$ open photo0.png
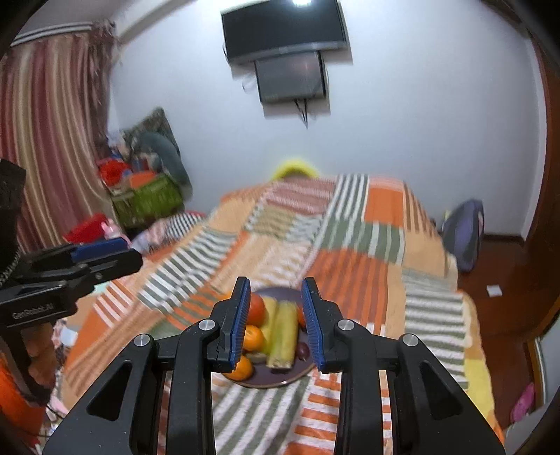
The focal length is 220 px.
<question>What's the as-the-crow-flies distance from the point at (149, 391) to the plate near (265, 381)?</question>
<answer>Approx. 24.5 centimetres</answer>
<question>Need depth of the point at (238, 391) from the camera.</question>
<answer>Approx. 23.3 centimetres</answer>
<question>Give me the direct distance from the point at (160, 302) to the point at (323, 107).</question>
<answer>Approx. 124.7 centimetres</answer>
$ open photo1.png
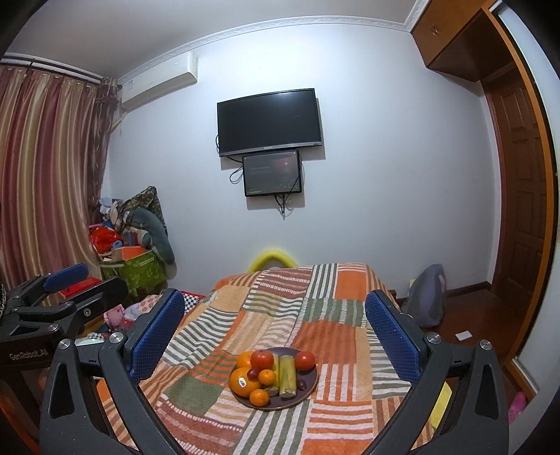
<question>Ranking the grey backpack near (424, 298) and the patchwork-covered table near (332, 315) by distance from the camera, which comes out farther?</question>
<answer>The grey backpack</answer>
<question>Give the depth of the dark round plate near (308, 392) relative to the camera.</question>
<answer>Approx. 33.4 centimetres</answer>
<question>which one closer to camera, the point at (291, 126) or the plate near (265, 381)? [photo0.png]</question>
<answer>The plate near (265, 381)</answer>
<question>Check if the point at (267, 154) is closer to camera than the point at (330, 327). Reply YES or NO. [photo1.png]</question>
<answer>NO</answer>
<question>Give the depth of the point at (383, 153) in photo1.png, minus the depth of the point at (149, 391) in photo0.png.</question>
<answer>127.1 centimetres</answer>
